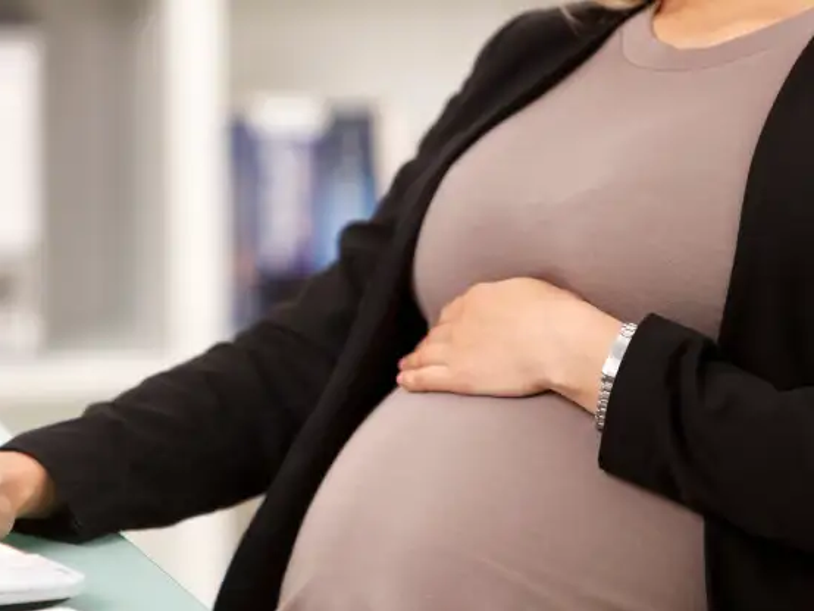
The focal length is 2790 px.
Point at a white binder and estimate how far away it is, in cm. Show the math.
Pixel: (0, 190)
Endpoints: (0, 28), (0, 357)
Apparent span = 357 - 28 = 329 px
Actual span ≈ 35.3 cm
Distance from the camera = focal length * actual span / apparent span = 2790 * 35.3 / 329 = 299.4 cm
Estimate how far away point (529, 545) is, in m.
1.727
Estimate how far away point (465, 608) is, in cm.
171.7
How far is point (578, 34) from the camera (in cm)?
199.9
